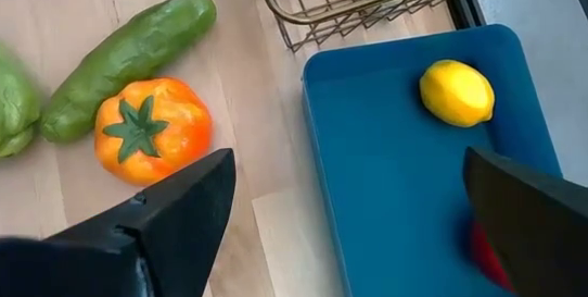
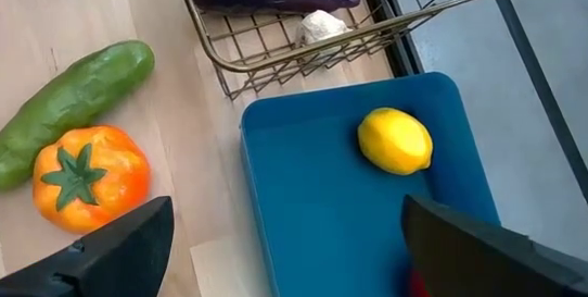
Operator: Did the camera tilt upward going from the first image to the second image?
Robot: yes
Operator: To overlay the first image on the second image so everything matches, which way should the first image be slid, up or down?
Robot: down
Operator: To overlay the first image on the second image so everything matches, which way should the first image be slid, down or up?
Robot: down
